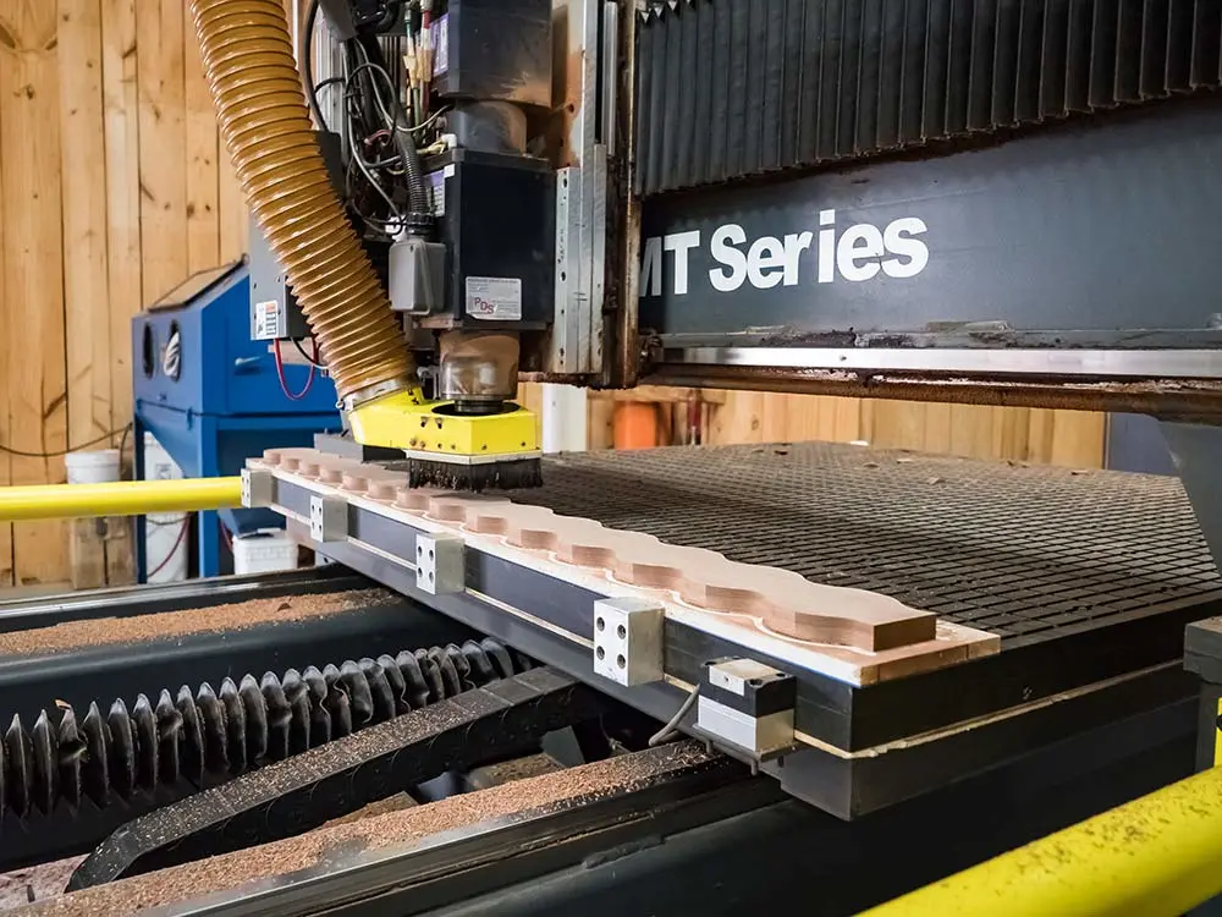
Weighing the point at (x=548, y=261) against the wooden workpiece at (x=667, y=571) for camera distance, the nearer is the wooden workpiece at (x=667, y=571).
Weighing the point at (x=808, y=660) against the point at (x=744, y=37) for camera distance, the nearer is the point at (x=808, y=660).
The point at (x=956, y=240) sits 1.9 m from the camera.
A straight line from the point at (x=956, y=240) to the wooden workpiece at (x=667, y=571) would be 0.5 m long.
